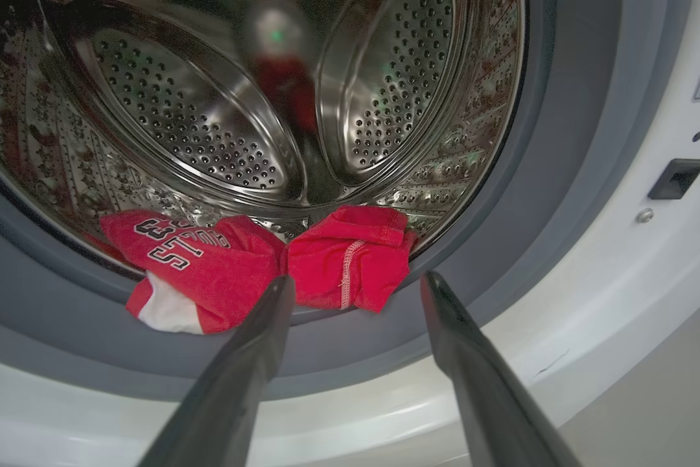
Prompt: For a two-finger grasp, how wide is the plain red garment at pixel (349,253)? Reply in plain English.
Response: About 8.8 cm across.

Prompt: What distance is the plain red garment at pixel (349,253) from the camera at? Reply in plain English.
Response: Maybe 22.9 cm.

